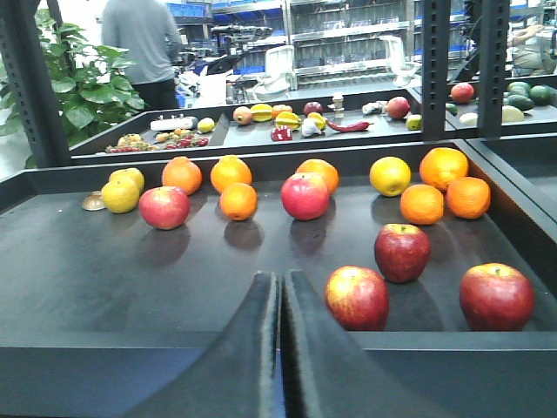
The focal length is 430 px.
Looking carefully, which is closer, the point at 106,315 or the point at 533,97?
the point at 106,315

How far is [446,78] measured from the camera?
1025 millimetres

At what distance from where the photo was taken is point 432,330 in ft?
1.72

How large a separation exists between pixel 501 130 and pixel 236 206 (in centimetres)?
65.2

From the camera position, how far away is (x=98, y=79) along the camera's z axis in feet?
8.73

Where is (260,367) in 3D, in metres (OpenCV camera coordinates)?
(-0.003, 0.029, 0.072)

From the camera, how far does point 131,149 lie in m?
1.52

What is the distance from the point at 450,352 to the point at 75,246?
728mm

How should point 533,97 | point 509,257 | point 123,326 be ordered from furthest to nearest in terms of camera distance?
point 533,97 > point 509,257 > point 123,326

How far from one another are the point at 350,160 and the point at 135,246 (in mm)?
545

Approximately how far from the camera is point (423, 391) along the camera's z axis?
0.42 meters

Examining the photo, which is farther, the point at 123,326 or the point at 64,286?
the point at 64,286

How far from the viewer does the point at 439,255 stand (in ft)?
2.24

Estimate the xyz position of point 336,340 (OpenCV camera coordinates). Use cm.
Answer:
(1.1, 2.8, 8.3)

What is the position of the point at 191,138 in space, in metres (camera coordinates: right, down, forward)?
(-0.313, -0.217, 1.596)

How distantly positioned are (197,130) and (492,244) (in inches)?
53.16

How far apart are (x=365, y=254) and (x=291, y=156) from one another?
437 mm

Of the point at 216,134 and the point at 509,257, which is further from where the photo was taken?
the point at 216,134

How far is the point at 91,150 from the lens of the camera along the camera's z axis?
58.50 inches

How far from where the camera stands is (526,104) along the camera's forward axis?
56.19 inches

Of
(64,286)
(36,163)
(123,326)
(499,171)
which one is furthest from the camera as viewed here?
(36,163)

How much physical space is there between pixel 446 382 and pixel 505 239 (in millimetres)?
380

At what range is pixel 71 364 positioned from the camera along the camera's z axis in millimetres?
474
